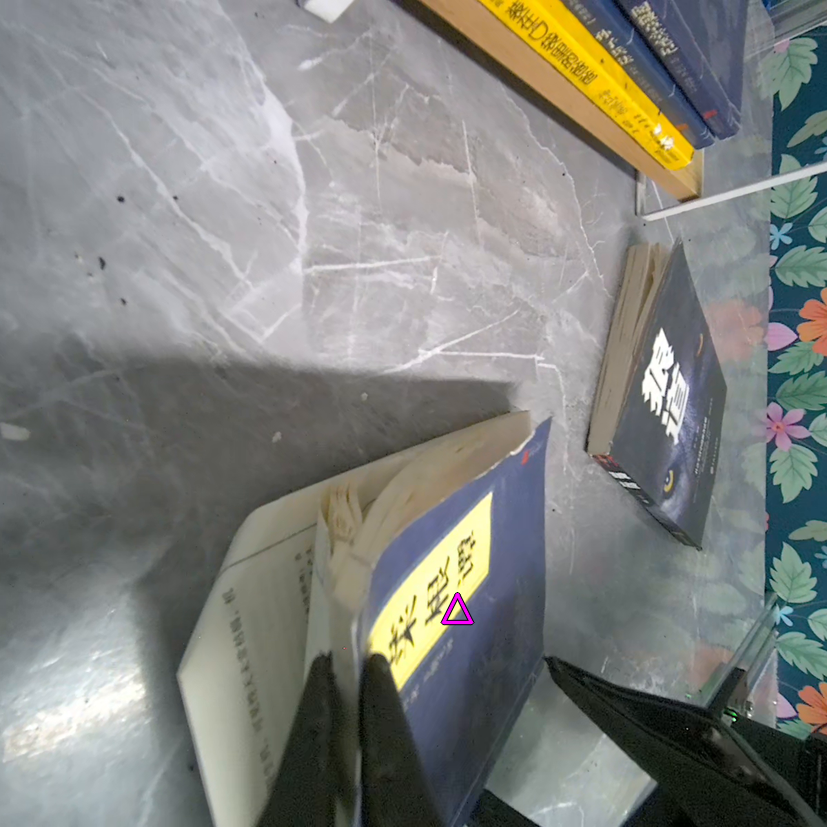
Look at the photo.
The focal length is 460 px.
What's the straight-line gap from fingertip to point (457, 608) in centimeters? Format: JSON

{"value_cm": 5.5}

